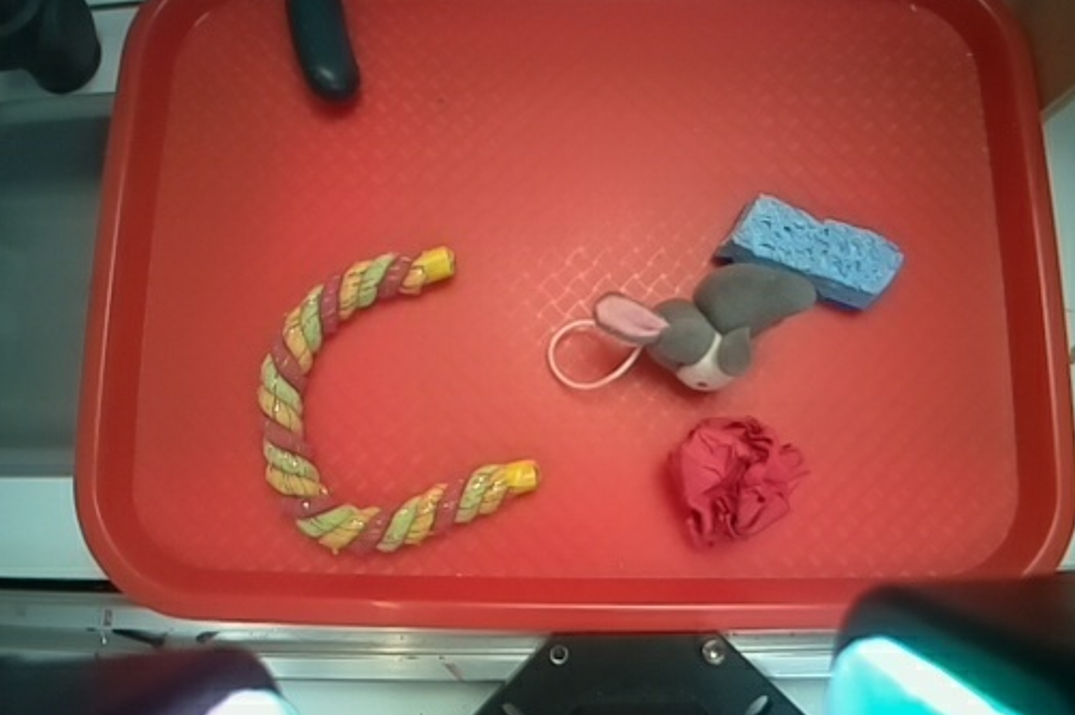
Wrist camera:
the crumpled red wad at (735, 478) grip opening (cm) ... 4.7
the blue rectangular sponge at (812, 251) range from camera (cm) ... 28.9
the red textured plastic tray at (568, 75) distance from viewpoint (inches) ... 12.6
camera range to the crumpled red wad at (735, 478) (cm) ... 26.6
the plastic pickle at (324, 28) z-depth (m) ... 0.303
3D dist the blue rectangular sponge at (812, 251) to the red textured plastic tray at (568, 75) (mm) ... 137
